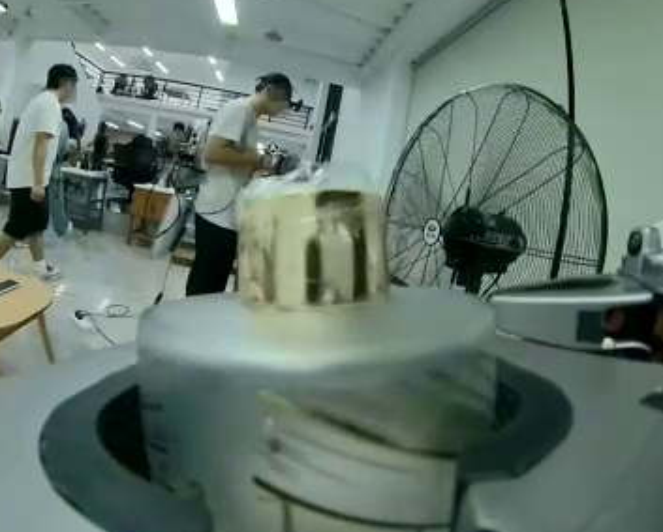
Estimate the camera's range to the point at <397, 8>. Measure in cm. No need to be exact.
approximately 191 cm
What is the distance between the camera and the point at <94, 281> in cm? No need to be exact.
approximately 210 cm
Of the point at <481, 53> and the point at <79, 250>, is the latter farther from the camera?
yep
depth of the point at <207, 202>
Measure in cm. No need to be exact.
approximately 133 cm
More than 230 cm between the camera and the point at <532, 19>?
nope
